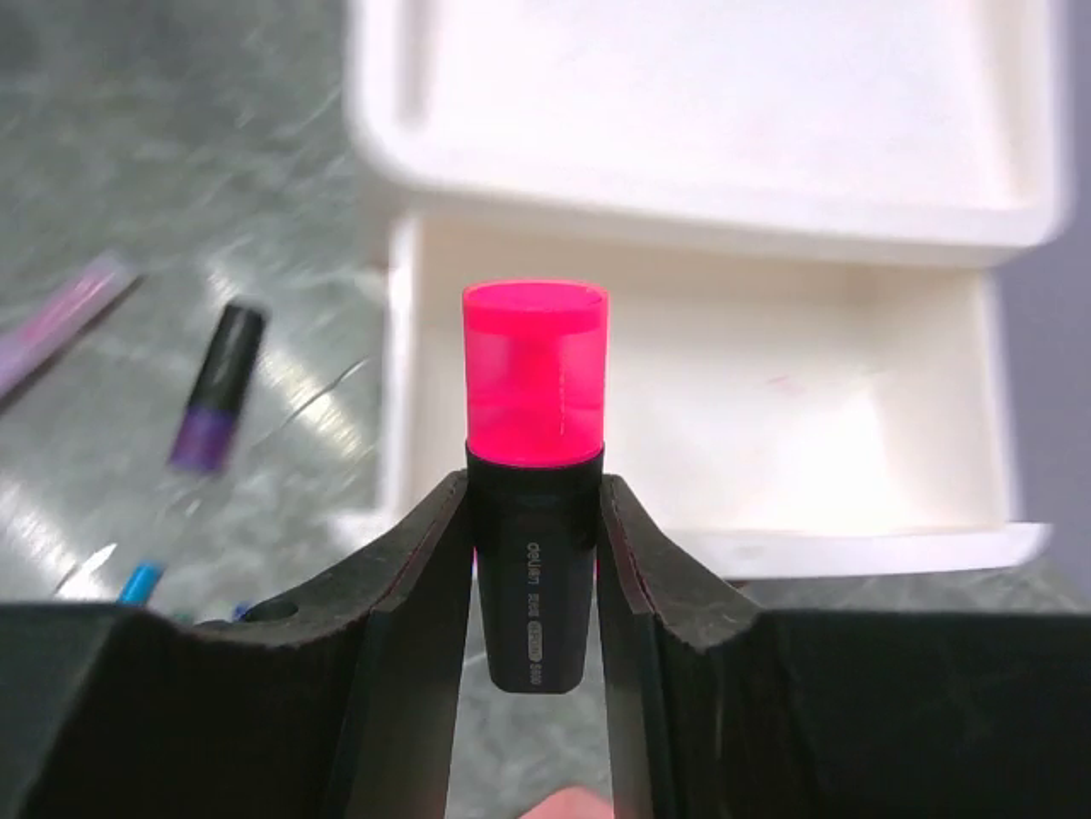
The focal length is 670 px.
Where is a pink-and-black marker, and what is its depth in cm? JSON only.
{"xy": [536, 333], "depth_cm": 11.5}
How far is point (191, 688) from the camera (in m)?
0.039
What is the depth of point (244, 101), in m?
0.445
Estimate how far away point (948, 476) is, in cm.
28.5
